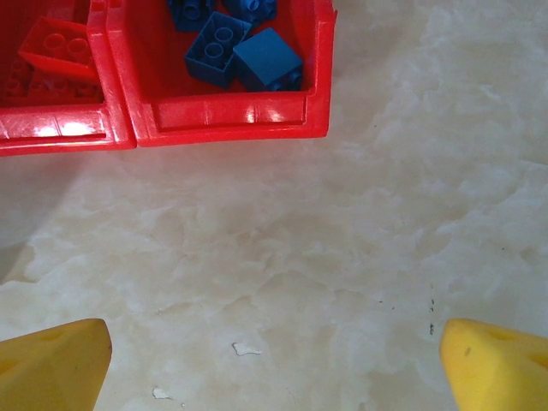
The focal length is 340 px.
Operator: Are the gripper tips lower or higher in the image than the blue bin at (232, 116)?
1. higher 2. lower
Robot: 2
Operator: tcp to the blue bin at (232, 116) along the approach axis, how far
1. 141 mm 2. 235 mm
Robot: 1
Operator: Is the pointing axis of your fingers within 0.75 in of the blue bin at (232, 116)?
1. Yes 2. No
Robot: 2
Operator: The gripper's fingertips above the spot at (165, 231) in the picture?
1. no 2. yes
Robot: 1
